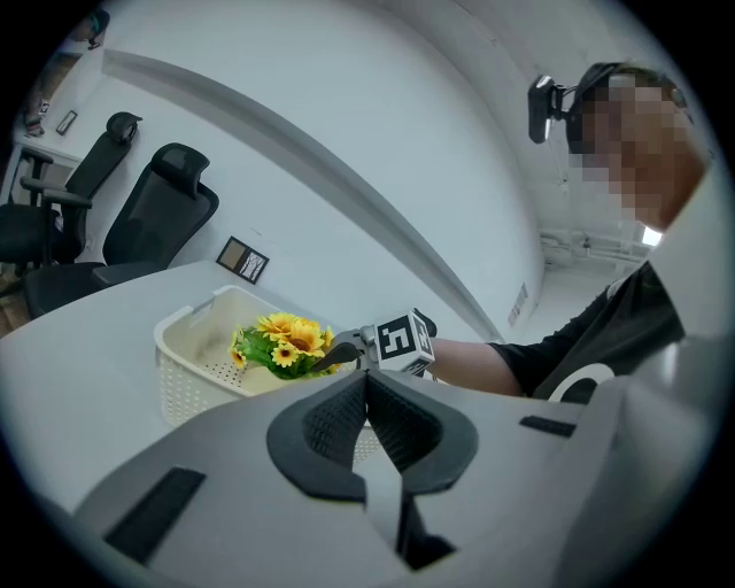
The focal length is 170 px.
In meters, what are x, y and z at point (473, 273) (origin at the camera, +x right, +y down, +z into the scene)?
(0.825, -0.122, 1.203)

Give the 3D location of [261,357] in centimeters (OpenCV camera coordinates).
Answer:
(-16.6, 10.8, 24.0)

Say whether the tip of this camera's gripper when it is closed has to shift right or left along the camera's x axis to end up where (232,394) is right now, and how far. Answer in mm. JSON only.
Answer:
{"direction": "left", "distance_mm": 135}

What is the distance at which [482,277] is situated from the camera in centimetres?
126.7

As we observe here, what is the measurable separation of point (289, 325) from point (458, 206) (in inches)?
47.34

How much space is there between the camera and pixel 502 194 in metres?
1.189

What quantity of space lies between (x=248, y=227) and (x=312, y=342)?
75.1 cm

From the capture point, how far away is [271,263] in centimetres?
79.9

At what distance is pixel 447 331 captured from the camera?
1.438 m

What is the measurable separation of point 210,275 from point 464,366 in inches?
34.22

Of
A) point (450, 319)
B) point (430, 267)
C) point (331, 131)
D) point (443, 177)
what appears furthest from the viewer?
point (450, 319)

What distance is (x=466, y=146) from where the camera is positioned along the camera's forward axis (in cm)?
93.0

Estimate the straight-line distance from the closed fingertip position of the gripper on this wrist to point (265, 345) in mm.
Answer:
219

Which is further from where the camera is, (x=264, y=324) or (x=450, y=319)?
(x=450, y=319)

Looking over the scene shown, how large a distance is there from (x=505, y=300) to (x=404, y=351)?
78.39 inches

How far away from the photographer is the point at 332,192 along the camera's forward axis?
82.0cm

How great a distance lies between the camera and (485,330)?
173.7 cm

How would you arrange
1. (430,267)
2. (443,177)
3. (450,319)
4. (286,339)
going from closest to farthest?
1. (286,339)
2. (443,177)
3. (430,267)
4. (450,319)

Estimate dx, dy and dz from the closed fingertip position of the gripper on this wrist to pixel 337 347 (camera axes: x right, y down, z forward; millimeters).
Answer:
(-57, 44, 174)

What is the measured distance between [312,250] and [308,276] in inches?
5.29

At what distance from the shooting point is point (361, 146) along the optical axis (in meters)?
0.687

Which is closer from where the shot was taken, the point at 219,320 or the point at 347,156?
the point at 219,320

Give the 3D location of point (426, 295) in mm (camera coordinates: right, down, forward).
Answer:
(443, 43, 1227)

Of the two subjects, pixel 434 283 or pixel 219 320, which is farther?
pixel 434 283

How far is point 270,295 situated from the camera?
2.603ft

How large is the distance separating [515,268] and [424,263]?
4.163 feet

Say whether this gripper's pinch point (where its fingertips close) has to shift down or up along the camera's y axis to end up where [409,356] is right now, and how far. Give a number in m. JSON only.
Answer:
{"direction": "down", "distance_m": 0.029}
